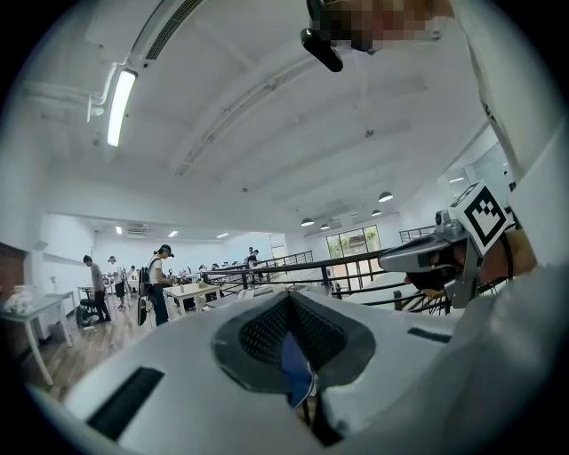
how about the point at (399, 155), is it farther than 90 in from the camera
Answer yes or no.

yes

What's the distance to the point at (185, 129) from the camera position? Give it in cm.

173 cm

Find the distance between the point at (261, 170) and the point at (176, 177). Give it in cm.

233 cm

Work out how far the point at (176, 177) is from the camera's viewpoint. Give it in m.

2.69 m

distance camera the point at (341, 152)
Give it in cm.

342 cm

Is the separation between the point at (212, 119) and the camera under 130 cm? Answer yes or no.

no

